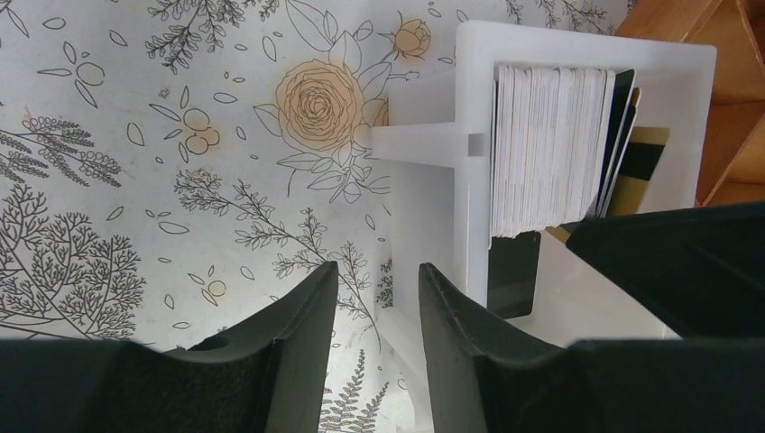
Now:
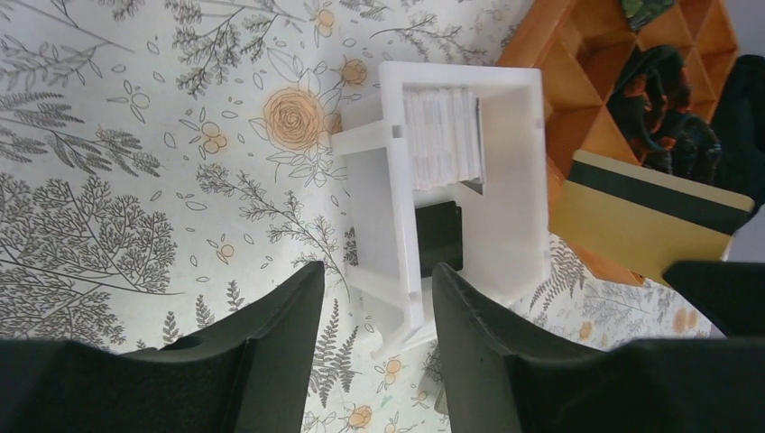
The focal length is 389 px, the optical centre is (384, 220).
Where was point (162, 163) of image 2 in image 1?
[125, 168]
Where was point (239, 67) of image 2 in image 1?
[242, 26]
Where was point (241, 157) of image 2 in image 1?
[240, 160]
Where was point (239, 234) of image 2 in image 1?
[234, 267]
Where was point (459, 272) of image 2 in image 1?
[528, 316]
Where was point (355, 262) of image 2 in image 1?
[392, 302]
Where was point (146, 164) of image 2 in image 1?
[100, 169]
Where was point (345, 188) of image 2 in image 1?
[386, 206]
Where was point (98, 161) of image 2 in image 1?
[28, 164]
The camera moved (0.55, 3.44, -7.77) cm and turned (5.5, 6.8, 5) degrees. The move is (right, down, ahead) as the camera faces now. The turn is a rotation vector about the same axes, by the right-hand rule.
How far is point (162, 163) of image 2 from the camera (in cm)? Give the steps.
Same point in image 1: (125, 168)
Lens distortion: small
With the camera's turn undone = (125, 168) rotated by (-5.5, -6.8, -5) degrees = (52, 229)
Shift in x = 52 - 162 = -110 px
Pixels from centre = 52 - 384 = -332 px
Depth = (focal length · move right - pixels from centre · move ahead) / shift = (389 · 0.55 - (-332) · (-7.77)) / (-110) = (213.95 - 2579.64) / (-110) = -2365.69 / (-110) = 21.5 cm
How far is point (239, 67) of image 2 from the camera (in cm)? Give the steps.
Same point in image 1: (242, 26)
Lens distortion: small
With the camera's turn undone = (242, 26) rotated by (-5.5, -6.8, -5) degrees = (179, 77)
Shift in x = 179 - 239 = -60 px
Pixels from centre = 179 - 384 = -205 px
Depth = (focal length · move right - pixels from centre · move ahead) / shift = (389 · 0.55 - (-205) · (-7.77)) / (-60) = (213.95 - 1592.85) / (-60) = -1378.9 / (-60) = 23.0 cm
